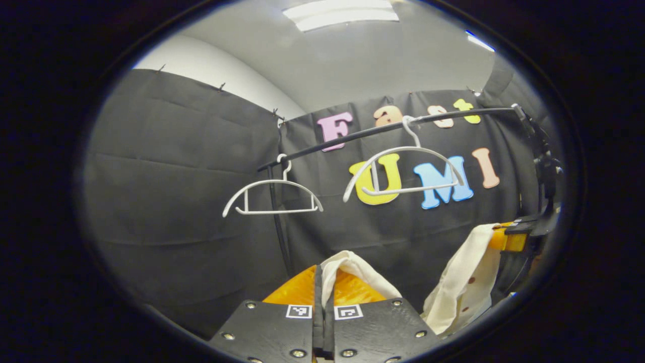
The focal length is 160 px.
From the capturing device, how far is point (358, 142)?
100.9cm

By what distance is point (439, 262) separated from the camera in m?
0.650

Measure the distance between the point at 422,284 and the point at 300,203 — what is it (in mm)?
986

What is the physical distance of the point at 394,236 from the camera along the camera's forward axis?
756 mm

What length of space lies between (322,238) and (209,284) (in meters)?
0.685

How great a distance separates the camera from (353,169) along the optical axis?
0.952 metres

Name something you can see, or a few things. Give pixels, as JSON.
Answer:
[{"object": "garment", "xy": [461, 282]}]

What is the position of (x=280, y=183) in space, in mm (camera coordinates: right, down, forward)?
(-267, -7, 1016)

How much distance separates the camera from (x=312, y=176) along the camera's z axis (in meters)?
1.028

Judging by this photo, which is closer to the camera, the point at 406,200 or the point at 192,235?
the point at 192,235

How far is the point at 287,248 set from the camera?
2.958 ft

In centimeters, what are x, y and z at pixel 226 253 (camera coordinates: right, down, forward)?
(-46.6, 37.9, 61.7)

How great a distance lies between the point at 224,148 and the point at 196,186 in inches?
12.42

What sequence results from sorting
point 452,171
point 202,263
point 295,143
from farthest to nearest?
point 295,143 > point 202,263 > point 452,171

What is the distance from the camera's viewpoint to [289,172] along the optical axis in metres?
1.062

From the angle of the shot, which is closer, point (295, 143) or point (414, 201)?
point (414, 201)

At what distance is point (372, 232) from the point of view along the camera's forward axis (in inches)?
31.41

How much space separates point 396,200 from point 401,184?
0.352 ft
